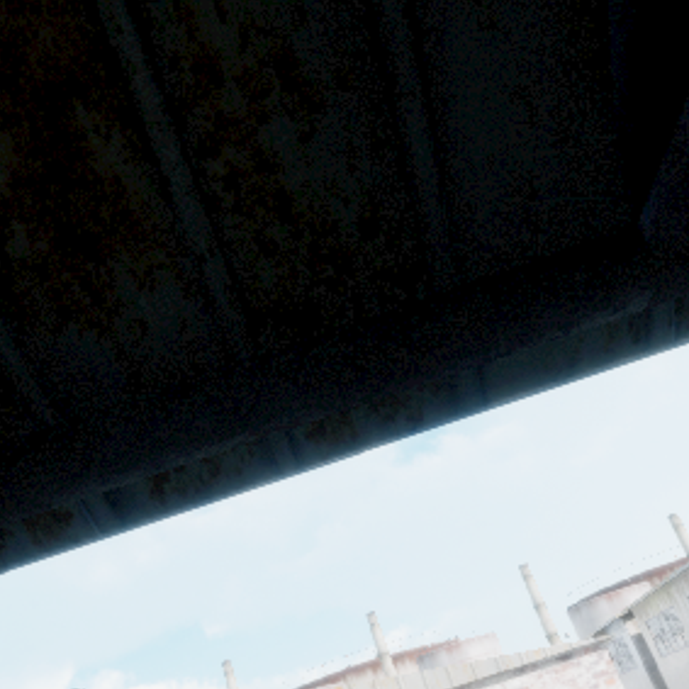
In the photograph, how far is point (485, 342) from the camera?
1.12 meters

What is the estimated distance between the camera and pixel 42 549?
48.9 inches

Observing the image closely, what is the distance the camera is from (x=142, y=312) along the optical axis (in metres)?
1.10

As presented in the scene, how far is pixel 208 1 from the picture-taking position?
951 millimetres

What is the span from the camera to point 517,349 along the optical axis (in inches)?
46.3

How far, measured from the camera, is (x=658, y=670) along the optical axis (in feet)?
152

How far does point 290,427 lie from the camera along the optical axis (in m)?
1.15

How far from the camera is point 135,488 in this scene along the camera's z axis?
123cm
